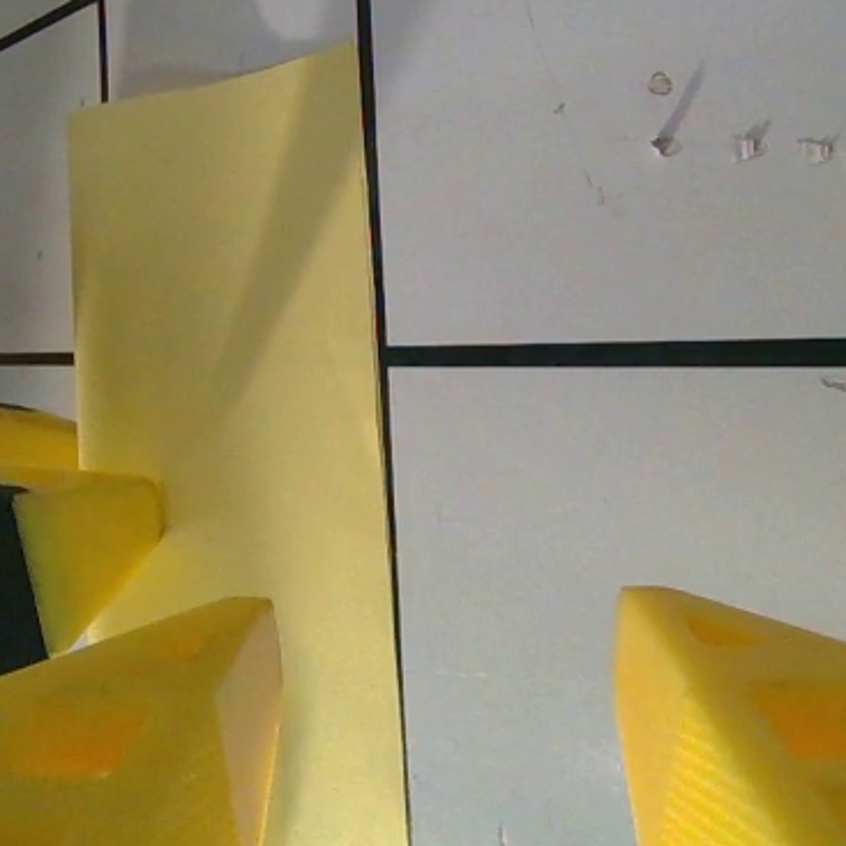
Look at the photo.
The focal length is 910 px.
Give me the side offset to the yellow paper at 224,316, measured from the fingertips. Give it in centimeters. No need to be exact.
left 5 cm
Along the direction of approach, how far does the yellow paper at 224,316 lie ahead of the tips? Give it in centimeters. No need to be exact.
12 cm
